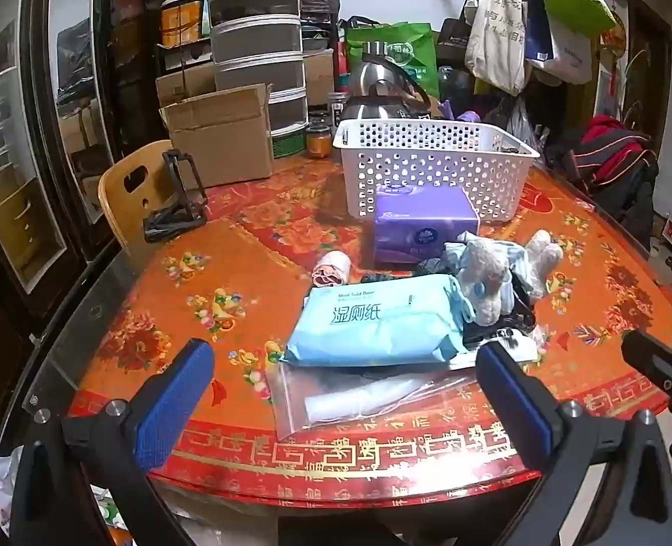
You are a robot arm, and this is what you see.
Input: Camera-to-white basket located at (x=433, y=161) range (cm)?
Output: 37.1 centimeters
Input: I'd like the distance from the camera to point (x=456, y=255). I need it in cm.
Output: 26.5 centimeters
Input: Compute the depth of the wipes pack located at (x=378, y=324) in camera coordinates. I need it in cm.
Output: 24.1 centimeters
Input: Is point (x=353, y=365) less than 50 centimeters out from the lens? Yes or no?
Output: Yes
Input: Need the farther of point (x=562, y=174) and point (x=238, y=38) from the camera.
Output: Point (x=562, y=174)
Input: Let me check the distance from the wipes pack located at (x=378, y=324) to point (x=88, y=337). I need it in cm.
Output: 35.7 centimeters
